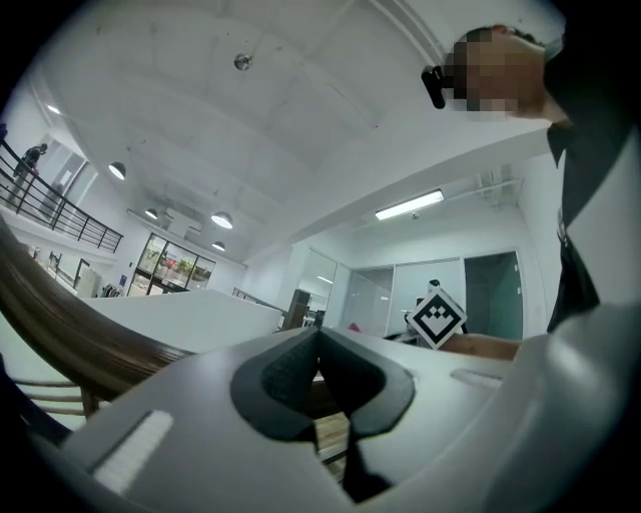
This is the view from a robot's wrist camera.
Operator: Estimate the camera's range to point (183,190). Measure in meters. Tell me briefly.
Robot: In camera coordinates, point (183,190) has a depth of 3.39 m.
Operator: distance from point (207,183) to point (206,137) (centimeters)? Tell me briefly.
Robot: Taking depth into account, point (207,183) and point (206,137) are 136 cm apart.
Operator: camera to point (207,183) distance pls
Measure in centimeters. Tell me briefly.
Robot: The distance between the lens and point (207,183) is 316 cm.
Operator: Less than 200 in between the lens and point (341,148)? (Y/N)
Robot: Y
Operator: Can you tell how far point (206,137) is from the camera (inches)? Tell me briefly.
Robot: Point (206,137) is at a depth of 81 in.
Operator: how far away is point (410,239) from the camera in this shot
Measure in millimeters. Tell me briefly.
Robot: The camera is separated from point (410,239) by 2541 mm.
